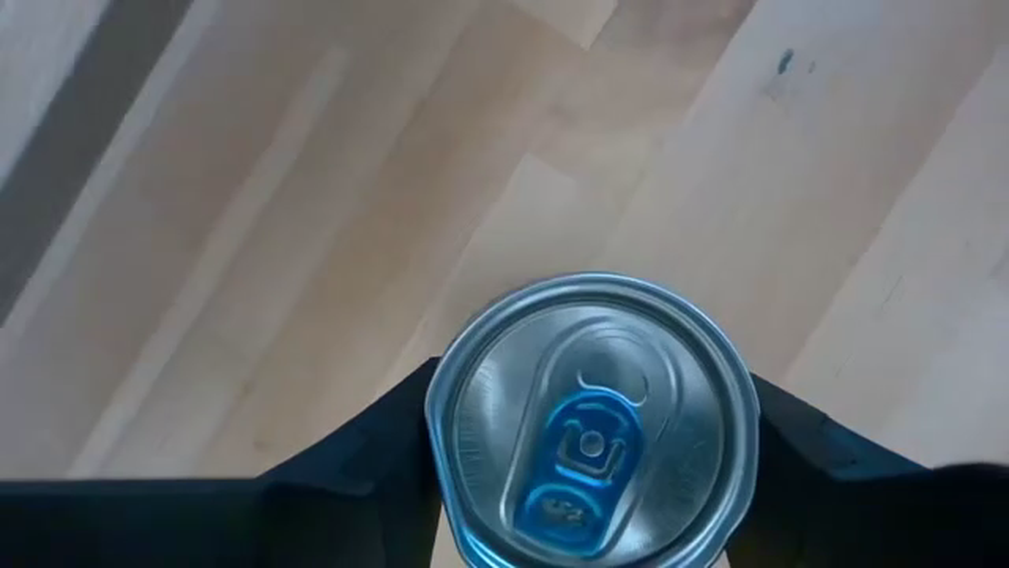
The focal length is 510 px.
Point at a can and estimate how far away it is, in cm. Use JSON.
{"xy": [593, 411], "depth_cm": 7.8}
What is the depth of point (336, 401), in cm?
21.6
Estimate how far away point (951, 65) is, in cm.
20.6
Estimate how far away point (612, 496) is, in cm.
7.6
